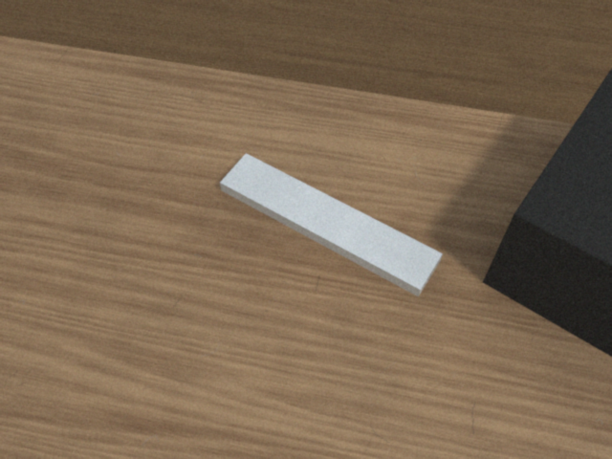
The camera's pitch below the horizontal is 57°.
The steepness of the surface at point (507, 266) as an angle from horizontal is 90°.
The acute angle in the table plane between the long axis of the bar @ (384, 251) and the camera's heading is 57°.
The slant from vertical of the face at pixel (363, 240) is 90°.
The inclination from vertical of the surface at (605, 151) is 90°.
